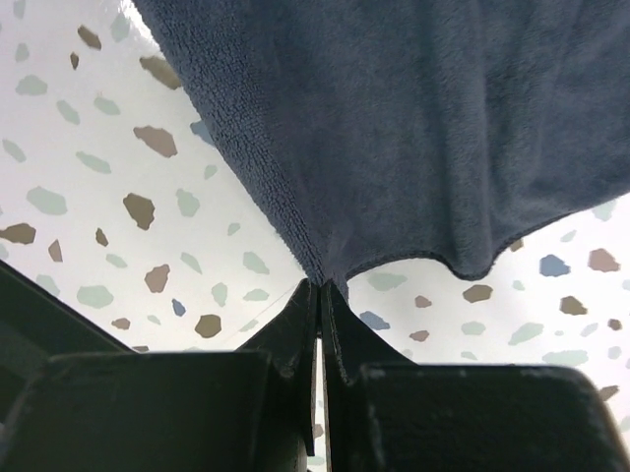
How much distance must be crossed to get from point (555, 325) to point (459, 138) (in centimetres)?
13.8

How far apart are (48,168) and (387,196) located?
0.543 feet

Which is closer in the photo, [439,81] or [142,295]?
[439,81]

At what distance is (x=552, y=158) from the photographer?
177 millimetres

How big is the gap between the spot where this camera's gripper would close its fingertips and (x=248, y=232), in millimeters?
68

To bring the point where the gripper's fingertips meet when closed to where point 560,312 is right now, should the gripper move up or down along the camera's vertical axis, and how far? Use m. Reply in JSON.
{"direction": "down", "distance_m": 0.023}

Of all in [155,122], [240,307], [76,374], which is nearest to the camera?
[76,374]

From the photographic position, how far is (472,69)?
15.6cm

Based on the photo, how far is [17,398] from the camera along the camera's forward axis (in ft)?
0.817

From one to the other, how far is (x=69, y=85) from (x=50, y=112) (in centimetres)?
1.7

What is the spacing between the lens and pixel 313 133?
16.6cm

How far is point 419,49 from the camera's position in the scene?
0.158 meters

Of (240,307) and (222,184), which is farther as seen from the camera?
(240,307)

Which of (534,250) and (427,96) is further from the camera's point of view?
(534,250)

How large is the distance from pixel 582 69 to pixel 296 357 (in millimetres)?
174

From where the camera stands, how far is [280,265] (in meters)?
0.210

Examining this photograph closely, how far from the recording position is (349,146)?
0.176 metres

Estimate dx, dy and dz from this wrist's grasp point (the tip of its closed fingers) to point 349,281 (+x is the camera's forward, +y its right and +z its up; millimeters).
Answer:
(64, 16, -4)

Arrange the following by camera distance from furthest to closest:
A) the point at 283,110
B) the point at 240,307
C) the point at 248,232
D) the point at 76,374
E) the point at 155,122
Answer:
the point at 240,307, the point at 248,232, the point at 155,122, the point at 283,110, the point at 76,374

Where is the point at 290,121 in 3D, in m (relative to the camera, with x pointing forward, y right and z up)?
(0.156, -0.013, 0.049)

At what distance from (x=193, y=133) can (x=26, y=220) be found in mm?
104

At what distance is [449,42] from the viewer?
6.02 inches

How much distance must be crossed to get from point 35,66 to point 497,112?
201 mm

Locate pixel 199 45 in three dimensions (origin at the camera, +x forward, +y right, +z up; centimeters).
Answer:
(13.3, -4.3, 6.8)

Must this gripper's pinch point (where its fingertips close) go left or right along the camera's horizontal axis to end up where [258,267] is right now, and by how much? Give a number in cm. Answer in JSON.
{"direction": "left", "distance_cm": 3.4}

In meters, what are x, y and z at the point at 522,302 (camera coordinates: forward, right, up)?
(0.220, 0.114, -0.034)

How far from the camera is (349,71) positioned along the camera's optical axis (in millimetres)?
164
